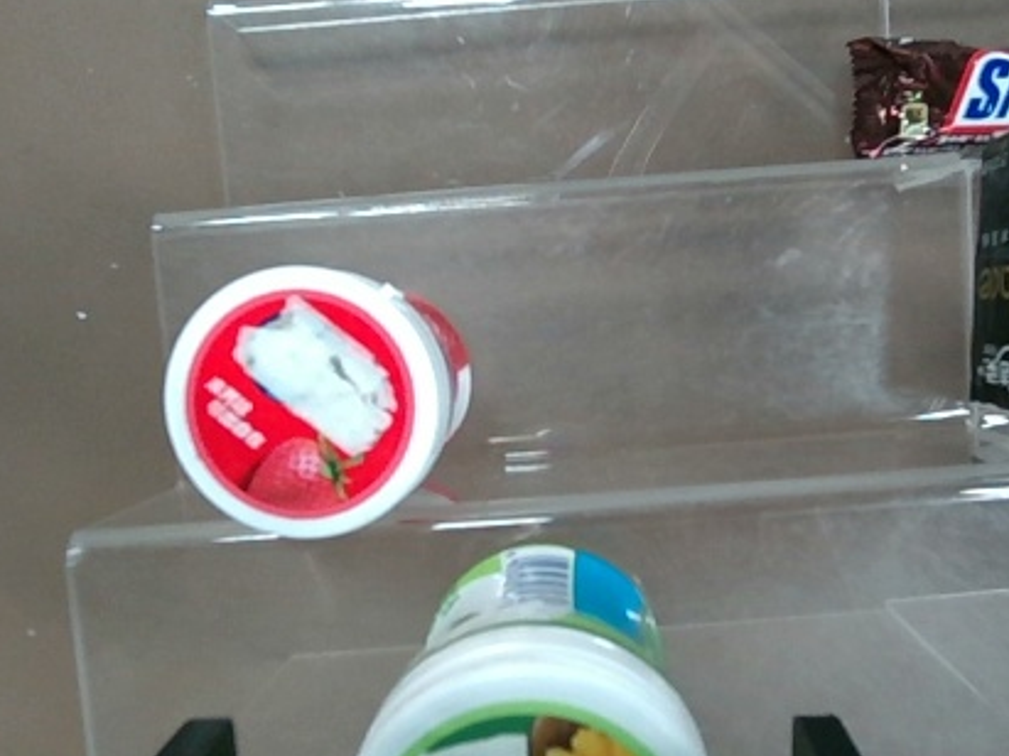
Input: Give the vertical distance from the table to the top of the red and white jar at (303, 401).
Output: Roughly 172 millimeters.
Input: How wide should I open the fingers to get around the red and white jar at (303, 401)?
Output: Roughly 56 millimeters.
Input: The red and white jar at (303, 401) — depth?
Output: Roughly 185 millimeters.
